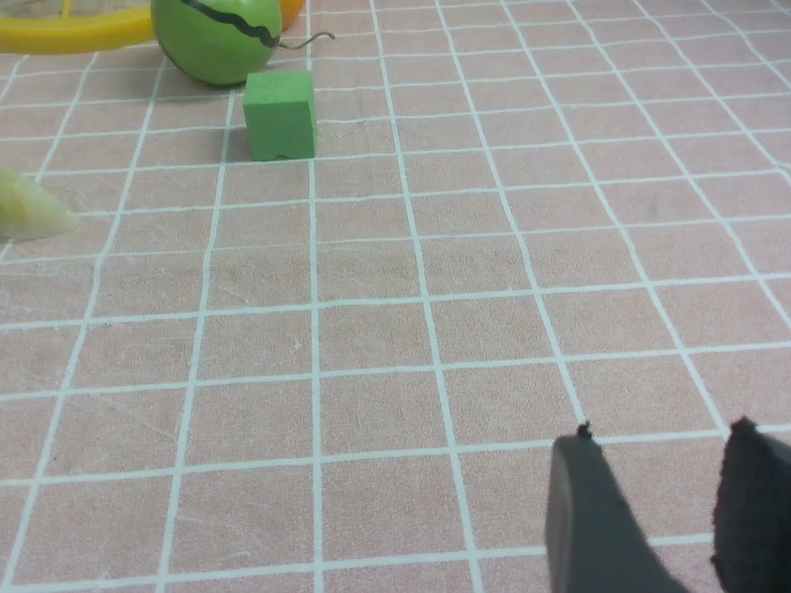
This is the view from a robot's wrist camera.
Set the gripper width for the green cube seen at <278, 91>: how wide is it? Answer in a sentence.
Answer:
It's about 3.6 centimetres across.
